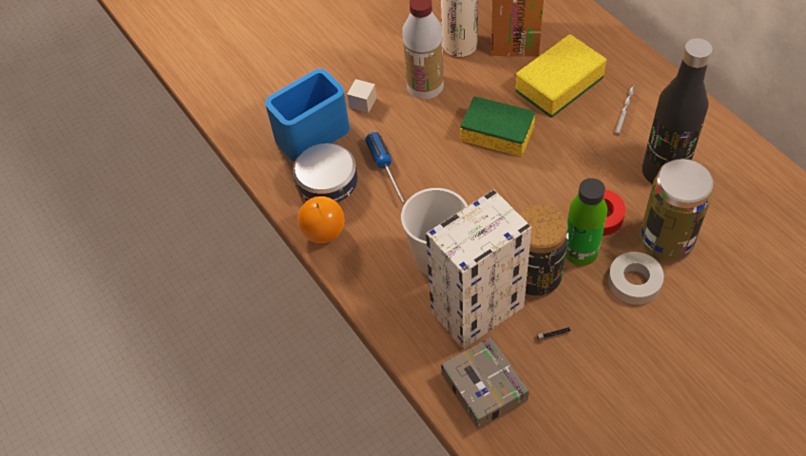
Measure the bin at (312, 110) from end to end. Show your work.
Actual size ~ 10.9 cm
Endpoints: (273, 131), (344, 95)
Apparent size = sqrt((344 - 273)**2 + (131 - 95)**2) = 80 px
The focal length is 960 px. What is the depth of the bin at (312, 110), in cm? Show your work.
Depth = focal length * actual size / apparent size = 960 * 10.9 / 80 = 130.8 cm
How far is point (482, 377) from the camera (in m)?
1.106
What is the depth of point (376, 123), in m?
1.363
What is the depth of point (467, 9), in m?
1.345
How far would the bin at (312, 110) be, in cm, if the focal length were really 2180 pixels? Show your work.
Depth = focal length * actual size / apparent size = 2180 * 10.9 / 80 = 297.0 cm
